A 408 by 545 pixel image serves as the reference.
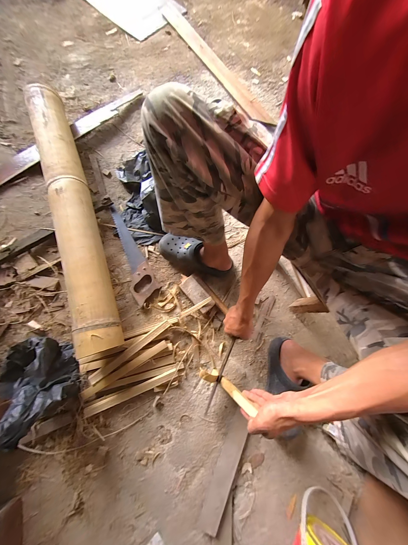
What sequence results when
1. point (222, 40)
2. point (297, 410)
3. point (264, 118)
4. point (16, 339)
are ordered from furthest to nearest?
point (222, 40) → point (264, 118) → point (16, 339) → point (297, 410)

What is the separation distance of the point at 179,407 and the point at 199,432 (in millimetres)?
89

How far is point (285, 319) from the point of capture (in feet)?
2.332

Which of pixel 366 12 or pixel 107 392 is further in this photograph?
pixel 107 392

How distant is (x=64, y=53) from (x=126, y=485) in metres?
1.700

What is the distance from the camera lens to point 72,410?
1.868ft

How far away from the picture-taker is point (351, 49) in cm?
14.0

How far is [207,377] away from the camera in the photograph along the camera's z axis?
52.1 cm

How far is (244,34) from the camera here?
44.55 inches

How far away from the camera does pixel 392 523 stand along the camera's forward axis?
486 mm

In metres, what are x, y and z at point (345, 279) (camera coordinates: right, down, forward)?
(0.266, 0.014, 0.374)

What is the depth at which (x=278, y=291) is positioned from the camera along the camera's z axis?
2.427 ft

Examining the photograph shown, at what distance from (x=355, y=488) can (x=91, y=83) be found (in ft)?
5.845

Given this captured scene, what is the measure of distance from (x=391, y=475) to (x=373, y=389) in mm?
215

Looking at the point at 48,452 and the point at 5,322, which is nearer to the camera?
the point at 48,452

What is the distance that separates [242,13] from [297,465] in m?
2.191

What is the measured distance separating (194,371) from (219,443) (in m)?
0.207

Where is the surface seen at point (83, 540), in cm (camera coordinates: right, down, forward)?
(-31.2, 69.0, 51.2)

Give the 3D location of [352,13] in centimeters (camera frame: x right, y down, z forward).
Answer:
(9.7, -17.0, 13.0)

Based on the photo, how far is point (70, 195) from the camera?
60.0 cm

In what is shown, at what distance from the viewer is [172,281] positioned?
2.379 ft

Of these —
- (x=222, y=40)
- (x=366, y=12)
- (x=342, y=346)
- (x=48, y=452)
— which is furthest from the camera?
(x=222, y=40)
